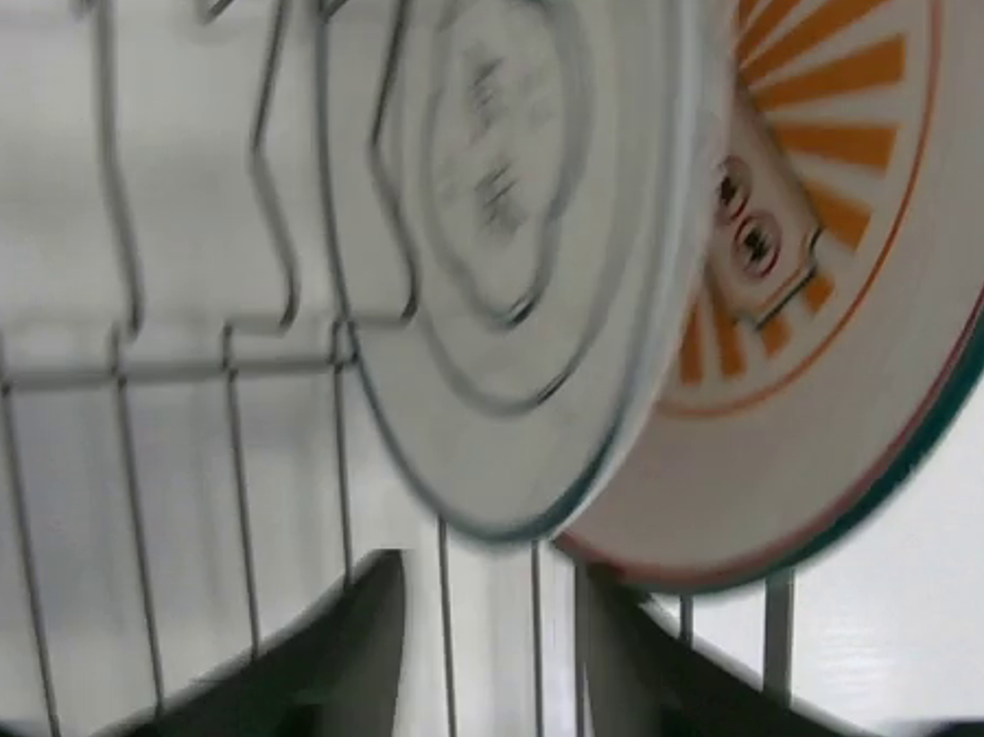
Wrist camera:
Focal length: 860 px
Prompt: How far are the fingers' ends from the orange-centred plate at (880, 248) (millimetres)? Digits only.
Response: 85

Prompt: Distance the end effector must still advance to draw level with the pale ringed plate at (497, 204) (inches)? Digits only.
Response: 3.0

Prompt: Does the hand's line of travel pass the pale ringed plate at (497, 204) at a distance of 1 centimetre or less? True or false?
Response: False

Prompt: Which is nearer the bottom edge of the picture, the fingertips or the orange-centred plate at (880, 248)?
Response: The fingertips

